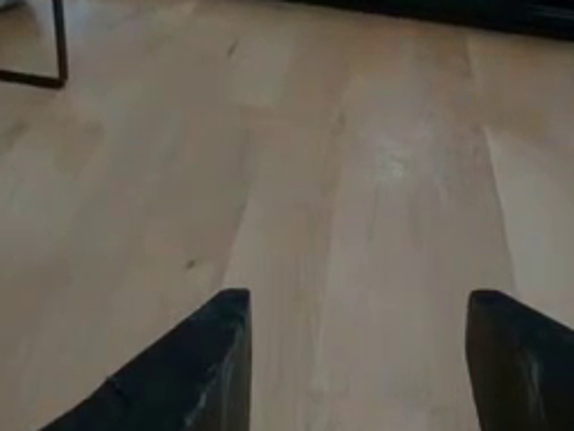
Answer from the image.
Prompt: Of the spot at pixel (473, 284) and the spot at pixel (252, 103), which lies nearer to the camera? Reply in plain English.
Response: The spot at pixel (473, 284), by the look of it.

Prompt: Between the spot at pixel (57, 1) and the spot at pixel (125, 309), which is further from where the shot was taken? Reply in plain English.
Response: The spot at pixel (57, 1) is the more distant one.

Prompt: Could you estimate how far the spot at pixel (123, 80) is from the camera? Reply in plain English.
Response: 45.5 cm from the camera.

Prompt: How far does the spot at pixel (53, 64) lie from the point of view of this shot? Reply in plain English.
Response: 46.1 cm.

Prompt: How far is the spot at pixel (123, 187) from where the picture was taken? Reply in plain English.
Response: Approximately 35.9 cm.

